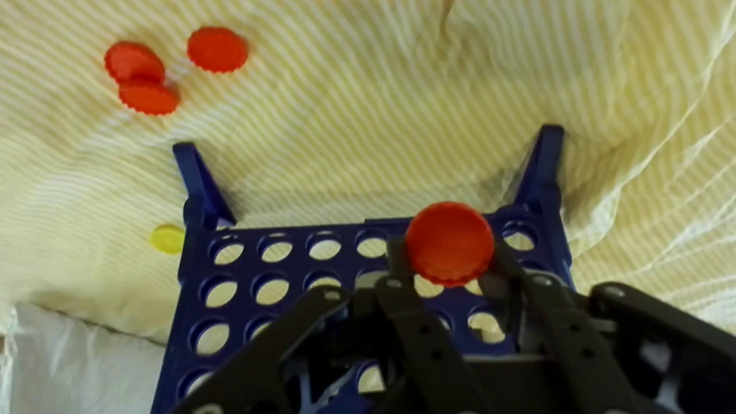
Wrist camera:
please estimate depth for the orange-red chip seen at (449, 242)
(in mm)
About 146 mm
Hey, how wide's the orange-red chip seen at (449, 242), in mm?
About 31 mm
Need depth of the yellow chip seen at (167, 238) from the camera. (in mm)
About 369 mm
